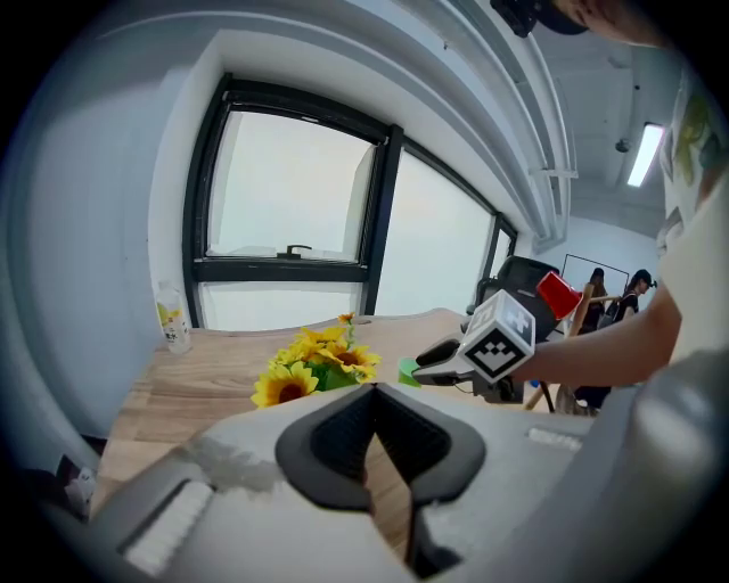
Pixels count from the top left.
**Question:** What's the distance to the spot at pixel <271, 302> from the camera position?
A. 386 mm
B. 815 mm
**Answer:** B. 815 mm

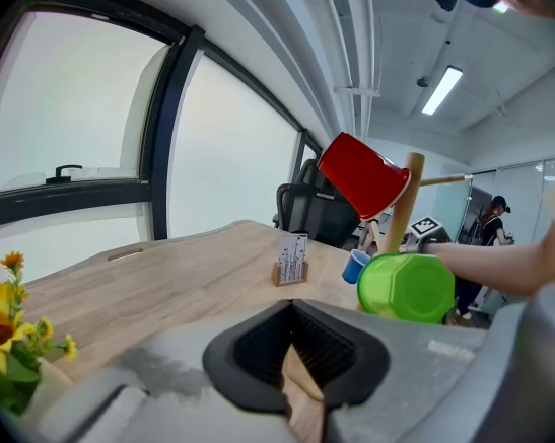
**Question:** What's the distance to the spot at pixel <350, 159> from the camera position?
A. 52 mm
B. 126 mm
C. 81 mm
**Answer:** B. 126 mm

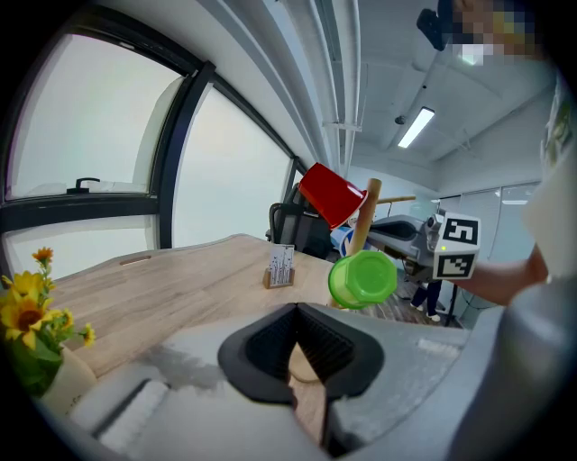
**Question:** What's the distance to the spot at pixel <405, 256> from the camera position?
A. 187 mm
B. 411 mm
**Answer:** A. 187 mm

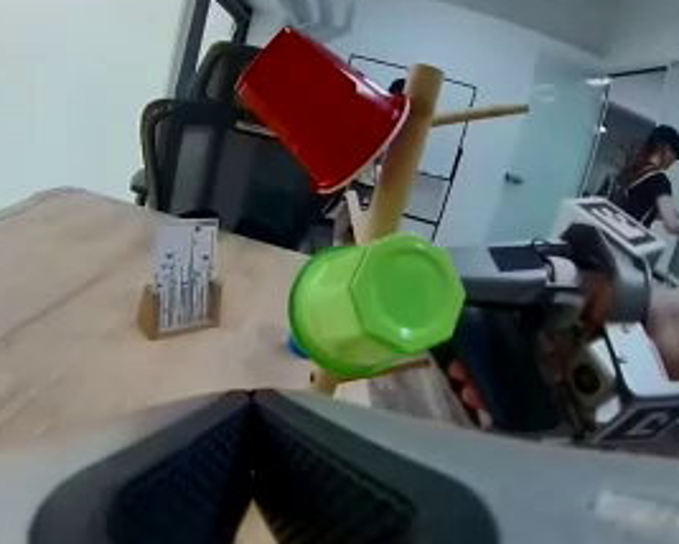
**Question:** What's the distance to the spot at pixel <456, 385> from the camera position?
A. 461 mm
B. 246 mm
**Answer:** B. 246 mm

